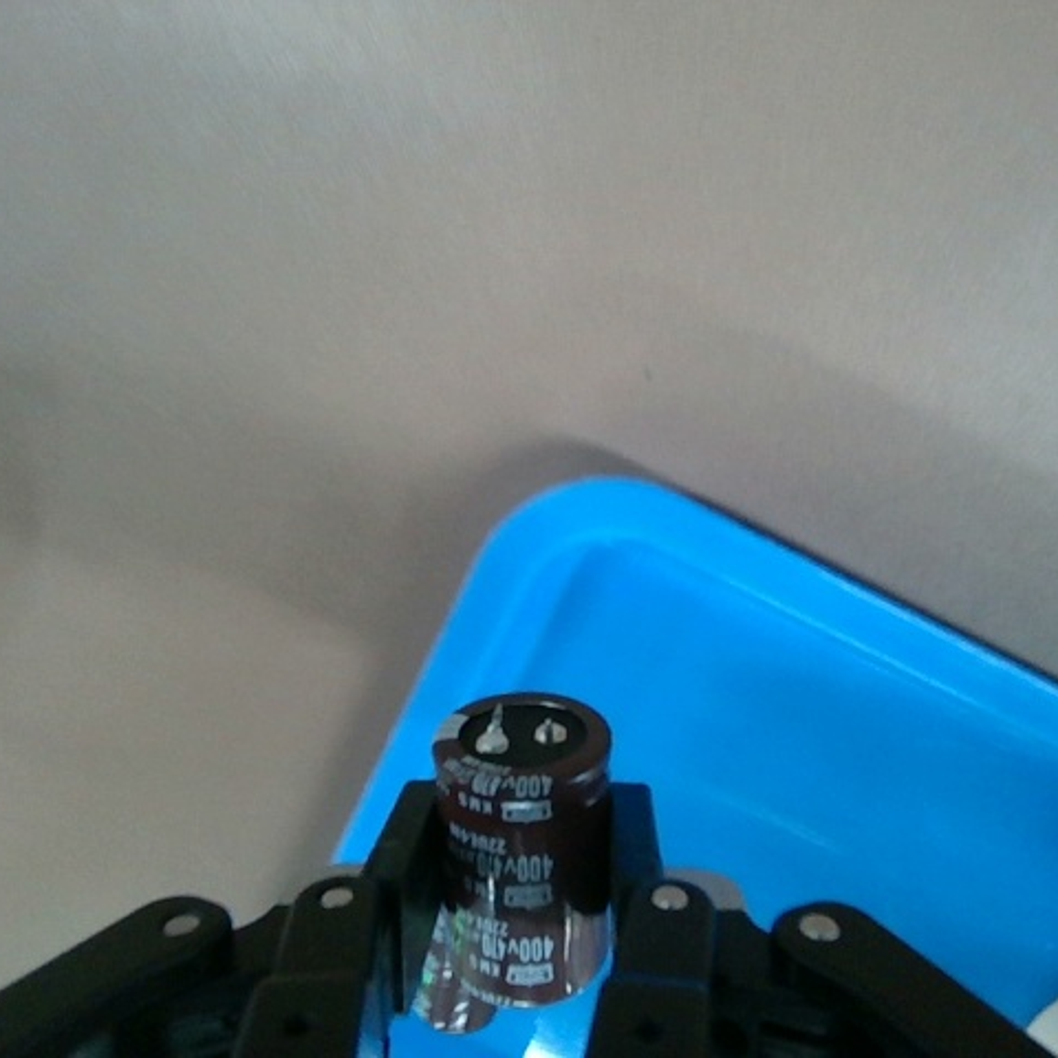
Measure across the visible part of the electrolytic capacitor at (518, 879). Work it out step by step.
Physical size ≈ 5.2 cm
Edge pixels: (509, 1008), (533, 692)
Apparent size = √((533 − 509)² + (1008 − 692)²) = 317 px
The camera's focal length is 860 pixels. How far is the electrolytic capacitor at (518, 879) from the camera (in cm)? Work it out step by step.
Distance from the camera = focal length × physical size ÷ apparent size = 860 × 5.2 ÷ 317 = 14.1 cm
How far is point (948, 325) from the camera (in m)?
0.212
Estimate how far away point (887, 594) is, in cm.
23.4
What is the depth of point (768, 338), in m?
0.217
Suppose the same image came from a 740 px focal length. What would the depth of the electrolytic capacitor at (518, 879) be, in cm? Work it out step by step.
Distance from the camera = focal length × physical size ÷ apparent size = 740 × 5.2 ÷ 317 = 12.1 cm
